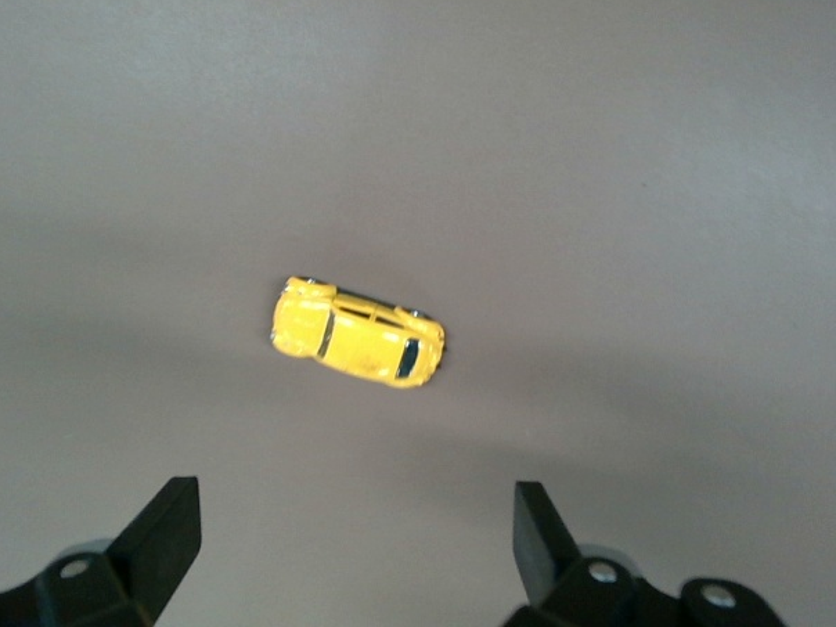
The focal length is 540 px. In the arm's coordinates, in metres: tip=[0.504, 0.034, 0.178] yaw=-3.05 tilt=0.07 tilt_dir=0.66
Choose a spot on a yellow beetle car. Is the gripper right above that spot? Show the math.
Yellow beetle car: pixel (363, 337)
Going straight down, the gripper lands at: (392, 355)
Offset right in the picture: about -0.017 m
Offset up in the picture: about 0.012 m
Picture right, in the arm's axes = (cos(yaw), sin(yaw)) = (cos(-3.05), sin(-3.05)) = (-0.996, -0.091)
Picture up, in the arm's axes = (-sin(yaw), cos(yaw)) = (0.091, -0.996)
Move = offset right * picture right + offset up * picture up = -0.017 * (-0.996, -0.091) + 0.012 * (0.091, -0.996) = (0.018, -0.010) m
Target = tip + move = (0.504, 0.034) + (0.018, -0.010) = (0.522, 0.024) m
Length of the move = sqrt(0.018^2 + (-0.010)^2) = 0.021 m
Lined up (within 0.02 m)? 0.021 >= 0.02, so no
